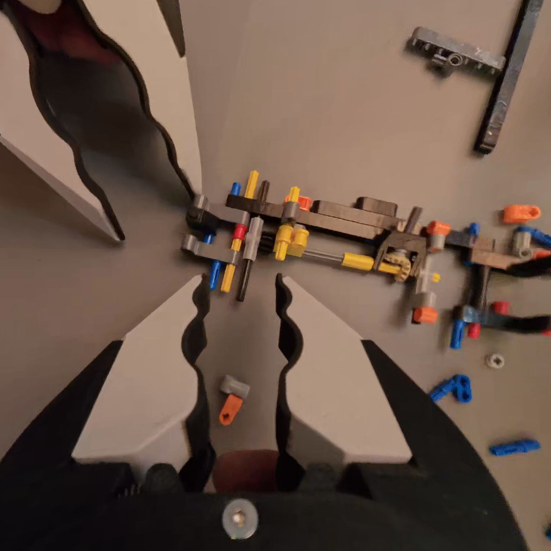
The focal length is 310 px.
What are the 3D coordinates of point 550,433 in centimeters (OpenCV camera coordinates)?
(15.2, 9.0, 17.9)

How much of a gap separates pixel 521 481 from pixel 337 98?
0.242 meters

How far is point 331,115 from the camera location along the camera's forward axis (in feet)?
0.651

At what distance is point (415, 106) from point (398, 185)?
0.049m

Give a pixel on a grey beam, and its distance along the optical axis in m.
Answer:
(507, 68), 0.204 m

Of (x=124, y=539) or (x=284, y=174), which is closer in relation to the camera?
(x=124, y=539)

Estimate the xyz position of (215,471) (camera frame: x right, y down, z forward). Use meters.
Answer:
(-0.034, 0.111, 0.158)

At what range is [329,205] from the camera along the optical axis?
0.180 metres

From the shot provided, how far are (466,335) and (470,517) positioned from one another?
5.92 inches

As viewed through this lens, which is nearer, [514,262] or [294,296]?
[294,296]

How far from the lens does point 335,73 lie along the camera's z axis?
0.203 meters

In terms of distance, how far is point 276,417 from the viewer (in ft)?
0.259

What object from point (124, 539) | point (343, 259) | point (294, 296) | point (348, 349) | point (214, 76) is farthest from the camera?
point (214, 76)

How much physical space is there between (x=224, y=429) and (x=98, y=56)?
20.9cm

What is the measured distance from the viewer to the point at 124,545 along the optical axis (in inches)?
1.57

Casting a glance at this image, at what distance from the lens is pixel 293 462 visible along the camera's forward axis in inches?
6.31

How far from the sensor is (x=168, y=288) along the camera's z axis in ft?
0.569

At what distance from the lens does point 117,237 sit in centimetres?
16.2
